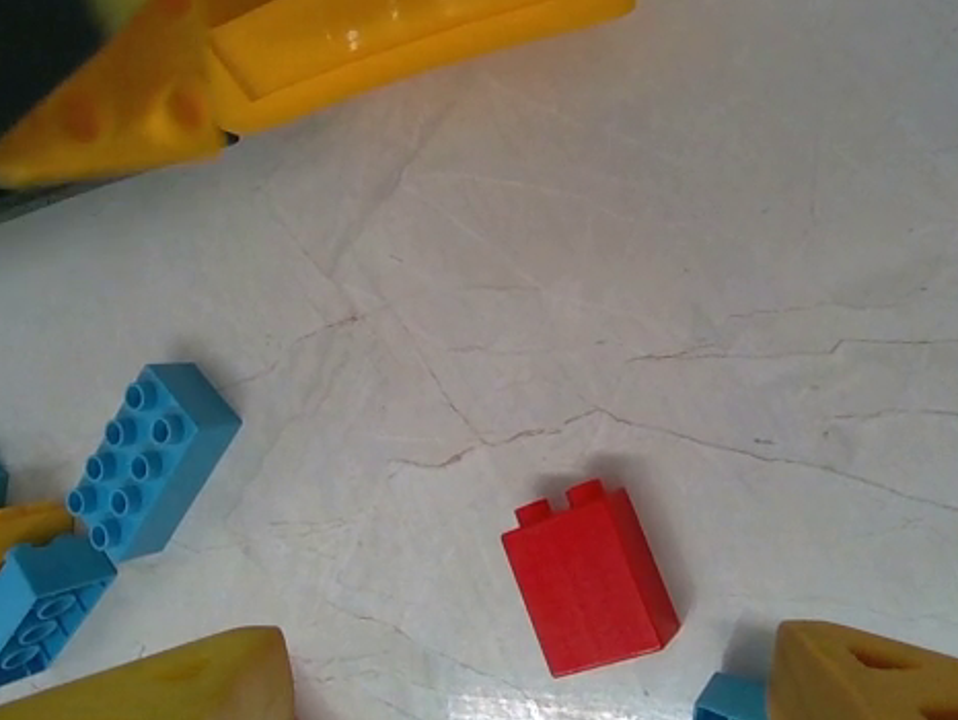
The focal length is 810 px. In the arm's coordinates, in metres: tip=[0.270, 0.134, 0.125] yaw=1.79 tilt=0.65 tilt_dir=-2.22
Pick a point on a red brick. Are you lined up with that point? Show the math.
Red brick: pixel (586, 574)
Spot straight below the gripper: (732, 516)
Offset right in the image ≈ -0.033 m
Offset up in the image ≈ -0.013 m
Image right, in the arm's axes = (cos(yaw), sin(yaw)) = (cos(1.79), sin(1.79)) = (-0.217, 0.976)
Image up, in the arm's axes = (-sin(yaw), cos(yaw)) = (-0.976, -0.217)
Move = offset right × image right + offset up × image up = -0.033 × (-0.217, 0.976) + (-0.013) × (-0.976, -0.217) = (0.020, -0.029) m
Goal = tip + move = (0.270, 0.134) + (0.020, -0.029) = (0.290, 0.105) m
Distance to move = √(0.020² + (-0.029)²) = 0.035 m
Lined up (within 0.02 m)? 0.035 ≥ 0.02, so no
